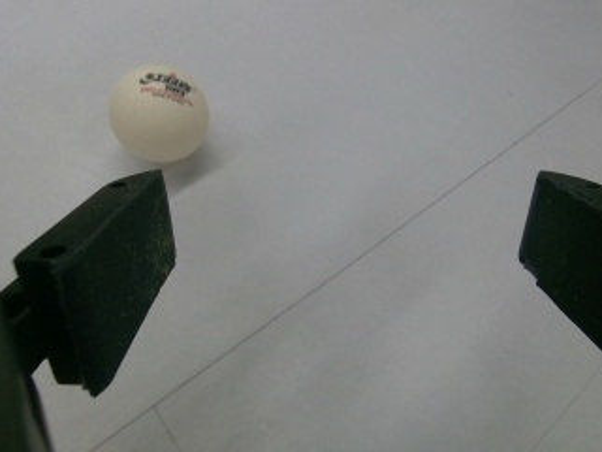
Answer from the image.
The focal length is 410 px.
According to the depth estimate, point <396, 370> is 5.8 inches from the camera.
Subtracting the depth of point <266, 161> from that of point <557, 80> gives 1.6 inches.
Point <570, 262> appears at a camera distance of 3.2 inches.
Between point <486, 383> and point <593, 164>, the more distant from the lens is point <593, 164>.
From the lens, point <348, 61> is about 8.9 inches away.
